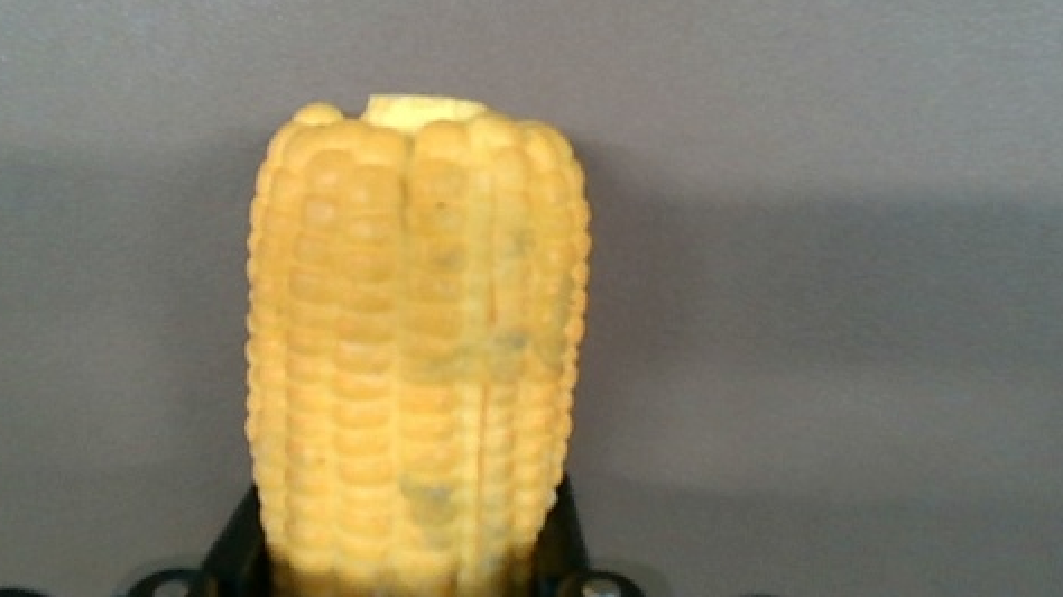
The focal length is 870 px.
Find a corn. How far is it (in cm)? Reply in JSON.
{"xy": [416, 225], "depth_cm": 11.5}
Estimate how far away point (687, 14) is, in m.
0.15
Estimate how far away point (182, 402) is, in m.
0.16
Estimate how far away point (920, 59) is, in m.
0.15
